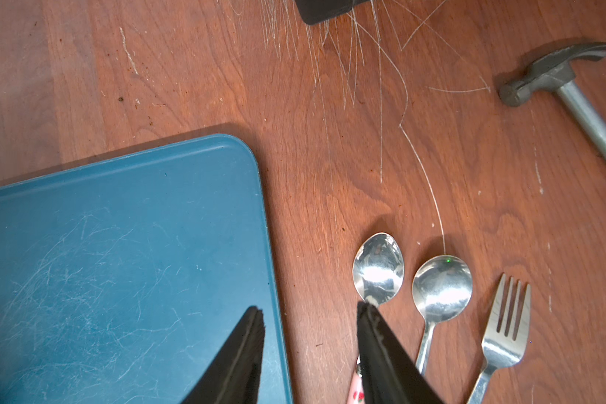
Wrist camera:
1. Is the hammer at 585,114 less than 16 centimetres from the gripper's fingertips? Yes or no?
No
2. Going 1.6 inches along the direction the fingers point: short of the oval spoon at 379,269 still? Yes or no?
Yes
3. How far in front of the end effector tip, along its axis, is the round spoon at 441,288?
6 centimetres
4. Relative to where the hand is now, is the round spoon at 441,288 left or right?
Right
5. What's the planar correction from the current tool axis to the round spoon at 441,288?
8 centimetres to the right, 5 centimetres down
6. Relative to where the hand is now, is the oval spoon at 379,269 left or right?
Right
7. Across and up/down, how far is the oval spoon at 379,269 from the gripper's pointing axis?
5 centimetres to the right, 4 centimetres down
